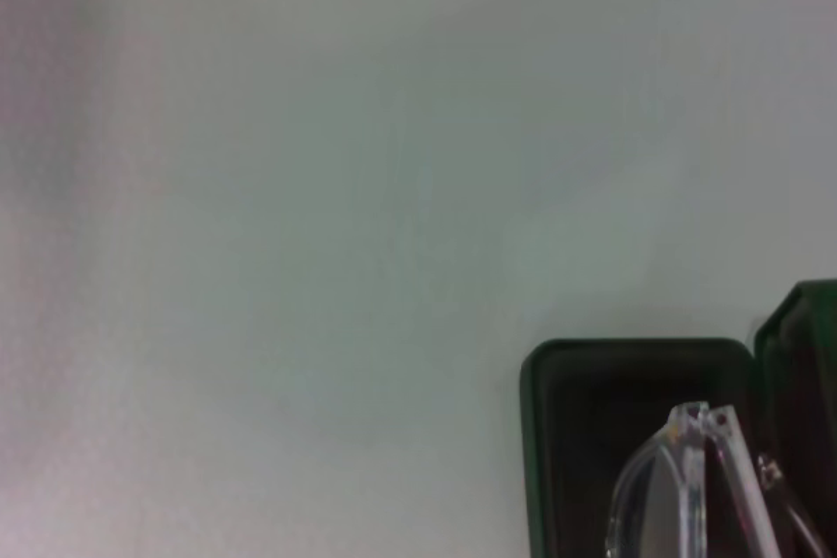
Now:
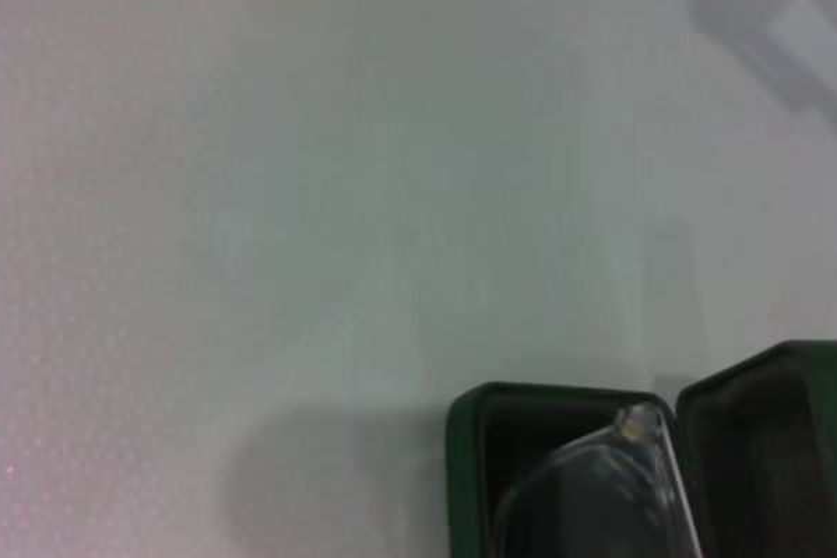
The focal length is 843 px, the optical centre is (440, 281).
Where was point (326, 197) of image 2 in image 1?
[409, 197]
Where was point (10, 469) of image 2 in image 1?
[164, 441]
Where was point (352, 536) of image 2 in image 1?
[441, 490]
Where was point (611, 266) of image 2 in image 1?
[711, 224]
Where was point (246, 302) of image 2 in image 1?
[341, 297]
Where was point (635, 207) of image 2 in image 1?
[740, 160]
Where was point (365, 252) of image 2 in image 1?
[447, 241]
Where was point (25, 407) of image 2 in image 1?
[173, 394]
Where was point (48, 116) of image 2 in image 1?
[177, 164]
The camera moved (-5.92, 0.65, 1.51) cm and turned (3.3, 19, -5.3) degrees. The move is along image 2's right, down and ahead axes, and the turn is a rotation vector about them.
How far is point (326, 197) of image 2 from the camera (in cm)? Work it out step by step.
In image 1: (409, 197)
Lens distortion: small
Without the rotation = (409, 197) rotated by (-3.3, -19, 5.3) degrees = (122, 226)
Parallax in x = 122 - 326 = -204 px
Pixels from centre = 122 - 440 = -318 px
Depth = (focal length * move right - pixels from centre * move ahead) / parallax = (843 * (-5.92) - (-318) * 1.51) / (-204) = (-4990.56 - (-480.18)) / (-204) = -4510.38 / (-204) = 22.1 cm
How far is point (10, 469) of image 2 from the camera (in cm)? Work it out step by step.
In image 1: (164, 441)
Lens distortion: small
Without the rotation = (164, 441) rotated by (-3.3, -19, 5.3) degrees = (-226, 483)
Parallax in x = -226 - 10 = -236 px
Pixels from centre = -226 - 440 = -666 px
Depth = (focal length * move right - pixels from centre * move ahead) / parallax = (843 * (-5.92) - (-666) * 1.51) / (-236) = (-4990.56 - (-1005.66)) / (-236) = -3984.9 / (-236) = 16.9 cm
